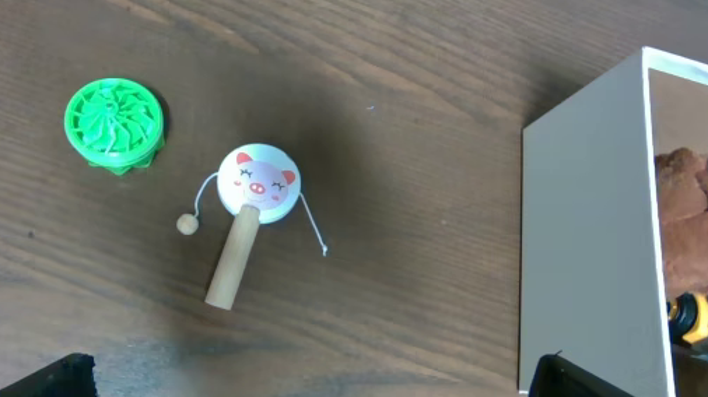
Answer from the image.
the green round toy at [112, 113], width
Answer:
about 5.1 centimeters
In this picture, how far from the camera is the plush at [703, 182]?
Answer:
about 25.4 centimeters
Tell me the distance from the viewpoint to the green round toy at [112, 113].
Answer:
about 24.7 centimeters
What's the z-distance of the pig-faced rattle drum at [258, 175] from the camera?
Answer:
about 27.2 centimeters
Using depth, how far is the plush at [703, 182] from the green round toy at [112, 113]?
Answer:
about 33.2 centimeters
